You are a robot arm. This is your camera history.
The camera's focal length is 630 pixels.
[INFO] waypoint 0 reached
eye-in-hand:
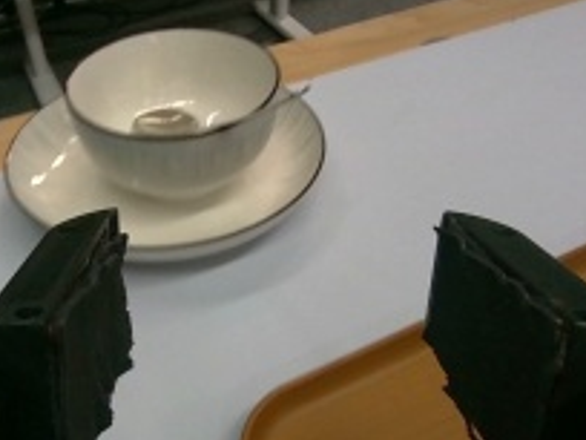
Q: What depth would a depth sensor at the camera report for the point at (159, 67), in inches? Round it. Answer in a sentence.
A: I'd say 15 inches.
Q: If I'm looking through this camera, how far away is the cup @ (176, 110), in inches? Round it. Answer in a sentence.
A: The cup @ (176, 110) sits about 15 inches away.
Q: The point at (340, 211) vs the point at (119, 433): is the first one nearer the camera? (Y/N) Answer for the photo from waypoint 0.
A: N
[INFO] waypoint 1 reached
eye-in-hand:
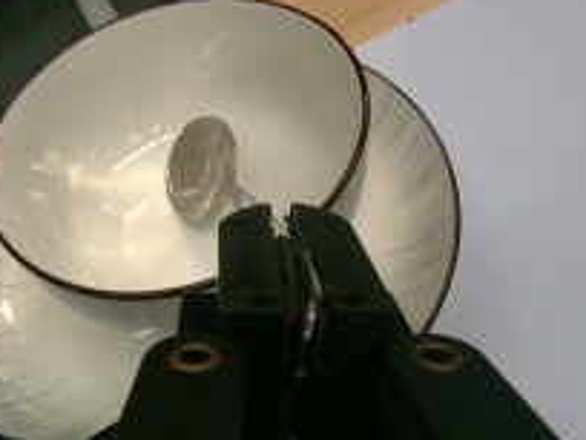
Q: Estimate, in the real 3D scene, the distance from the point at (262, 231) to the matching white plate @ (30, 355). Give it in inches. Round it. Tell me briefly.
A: Straight line: 5 inches.
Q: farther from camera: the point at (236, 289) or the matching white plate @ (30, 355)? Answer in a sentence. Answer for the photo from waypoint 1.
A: The matching white plate @ (30, 355) is the farther one.
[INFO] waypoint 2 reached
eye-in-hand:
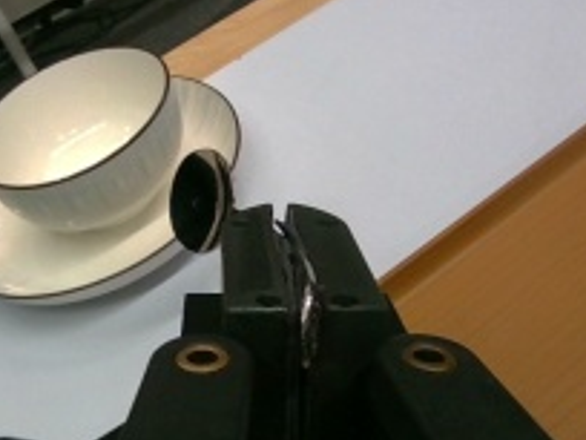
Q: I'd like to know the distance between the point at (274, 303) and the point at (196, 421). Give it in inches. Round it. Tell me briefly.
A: Approximately 1 inch.
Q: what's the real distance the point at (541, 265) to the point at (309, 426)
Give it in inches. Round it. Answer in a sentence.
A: They're about 9 inches apart.
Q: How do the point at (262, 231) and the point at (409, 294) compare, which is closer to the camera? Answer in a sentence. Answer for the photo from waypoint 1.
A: The point at (262, 231) sits closer.
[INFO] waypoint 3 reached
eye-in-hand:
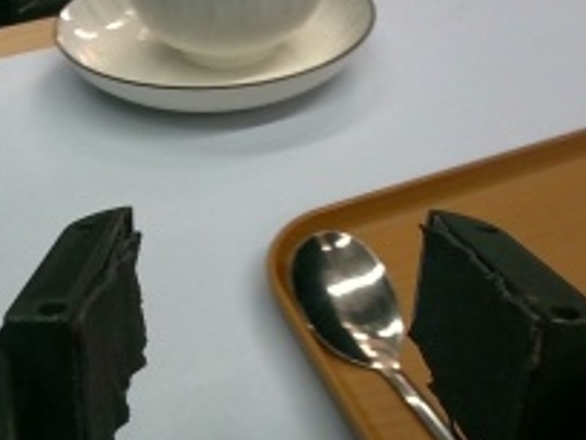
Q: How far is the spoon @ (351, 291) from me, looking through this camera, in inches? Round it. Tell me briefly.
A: Roughly 9 inches from the viewpoint.
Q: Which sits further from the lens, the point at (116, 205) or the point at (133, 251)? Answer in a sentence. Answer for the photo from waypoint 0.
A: The point at (116, 205) is the more distant one.
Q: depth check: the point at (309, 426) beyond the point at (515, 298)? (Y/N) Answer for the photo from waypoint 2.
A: N
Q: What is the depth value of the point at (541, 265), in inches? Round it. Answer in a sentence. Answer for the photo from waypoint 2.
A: The depth is 11 inches.
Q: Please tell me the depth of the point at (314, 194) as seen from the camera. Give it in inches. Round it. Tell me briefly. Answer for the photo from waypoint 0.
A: Somewhere near 15 inches.
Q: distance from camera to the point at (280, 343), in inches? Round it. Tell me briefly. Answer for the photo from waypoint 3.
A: Approximately 9 inches.
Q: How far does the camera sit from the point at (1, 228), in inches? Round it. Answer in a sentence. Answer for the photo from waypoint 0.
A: The depth is 13 inches.
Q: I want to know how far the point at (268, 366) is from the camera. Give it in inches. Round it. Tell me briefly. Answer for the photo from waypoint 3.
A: About 8 inches from the camera.
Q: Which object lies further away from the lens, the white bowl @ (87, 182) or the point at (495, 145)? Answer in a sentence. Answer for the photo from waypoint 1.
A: That's the point at (495, 145).
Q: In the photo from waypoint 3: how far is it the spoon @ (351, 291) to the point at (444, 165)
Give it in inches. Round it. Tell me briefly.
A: ~4 inches
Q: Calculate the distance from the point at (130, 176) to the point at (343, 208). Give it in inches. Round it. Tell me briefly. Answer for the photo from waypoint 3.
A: Somewhere around 4 inches.
